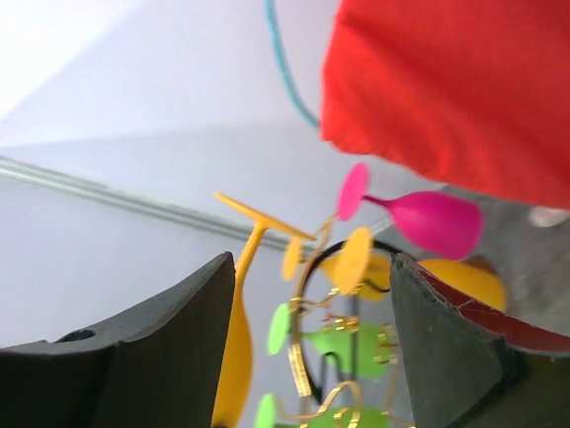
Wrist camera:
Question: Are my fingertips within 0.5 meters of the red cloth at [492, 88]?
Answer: yes

